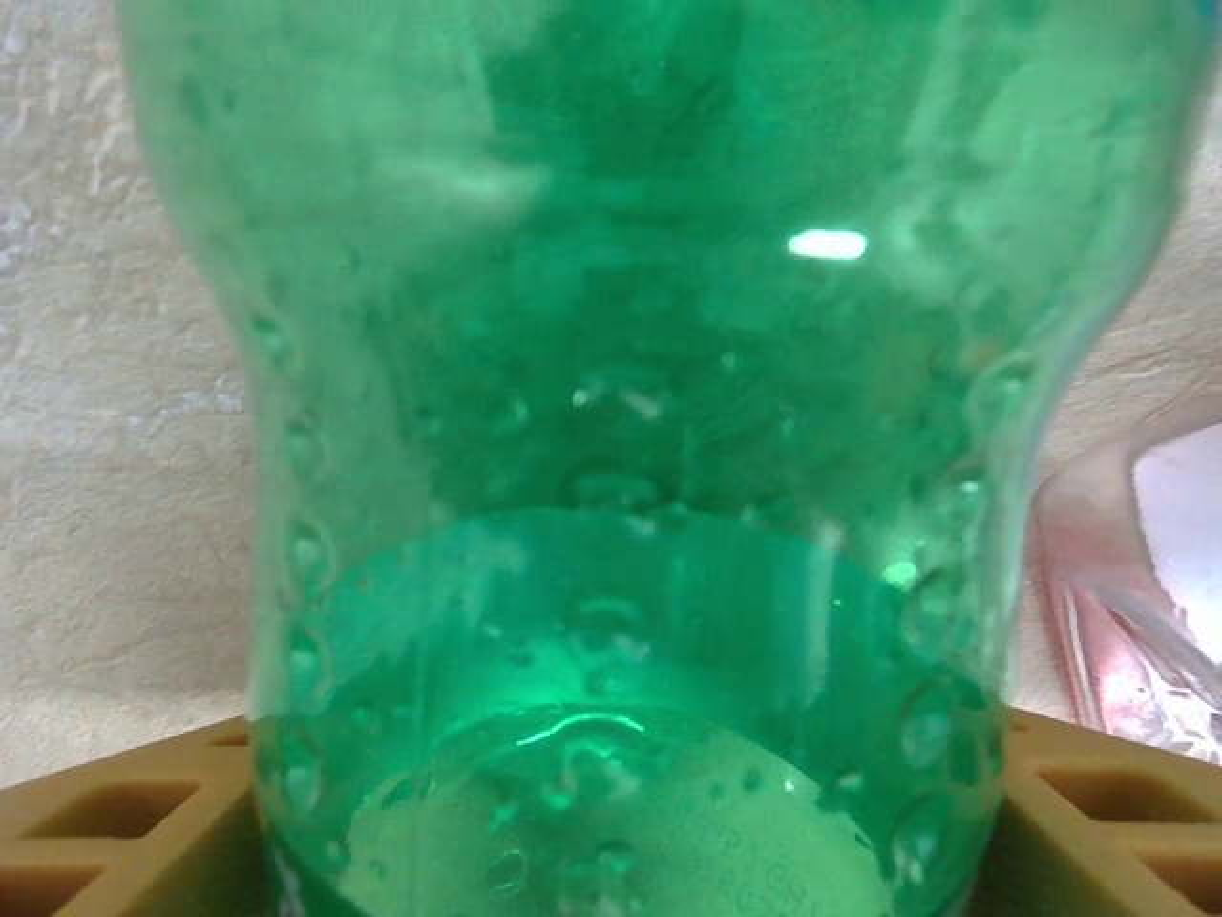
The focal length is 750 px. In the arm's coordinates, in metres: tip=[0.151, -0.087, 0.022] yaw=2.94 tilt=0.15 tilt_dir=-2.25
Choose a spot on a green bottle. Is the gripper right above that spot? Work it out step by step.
Green bottle: pixel (579, 686)
Going straight down, the gripper lands at: (604, 672)
Offset right in the image ~ -0.004 m
Offset up in the image ~ 0.026 m
Image right, in the arm's axes = (cos(yaw), sin(yaw)) = (cos(2.94), sin(2.94)) = (-0.980, 0.200)
Image up, in the arm's axes = (-sin(yaw), cos(yaw)) = (-0.200, -0.980)
Move = offset right * image right + offset up * image up = -0.004 * (-0.980, 0.200) + 0.026 * (-0.200, -0.980) = (-0.001, -0.026) m
Goal = tip + move = (0.151, -0.087) + (-0.001, -0.026) = (0.150, -0.113) m
Distance to move = sqrt((-0.001)**2 + (-0.026)**2) = 0.026 m
Lined up (within 0.02 m)? 0.026 >= 0.02, so no
